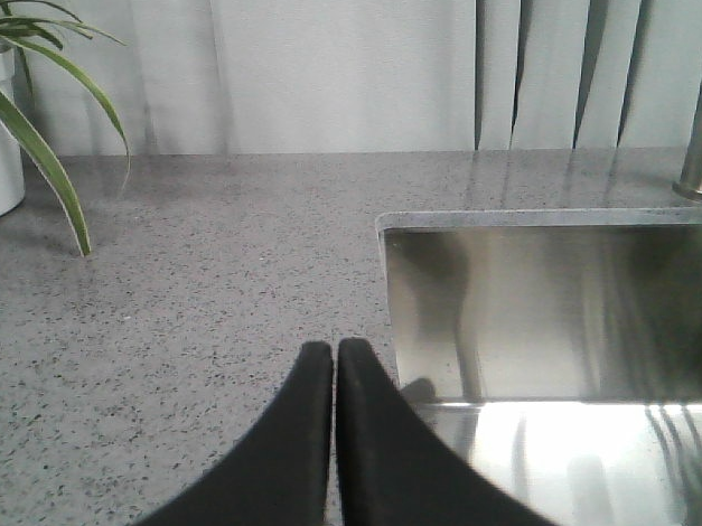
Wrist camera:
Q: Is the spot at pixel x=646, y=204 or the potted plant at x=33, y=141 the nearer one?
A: potted plant at x=33, y=141
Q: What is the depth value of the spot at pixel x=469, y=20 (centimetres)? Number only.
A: 57.8
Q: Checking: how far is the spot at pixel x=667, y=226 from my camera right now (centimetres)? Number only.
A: 49.2
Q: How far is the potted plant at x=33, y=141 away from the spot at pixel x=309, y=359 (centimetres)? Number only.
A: 38.0
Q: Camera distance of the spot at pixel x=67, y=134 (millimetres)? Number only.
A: 661
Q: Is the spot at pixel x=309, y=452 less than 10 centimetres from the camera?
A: yep
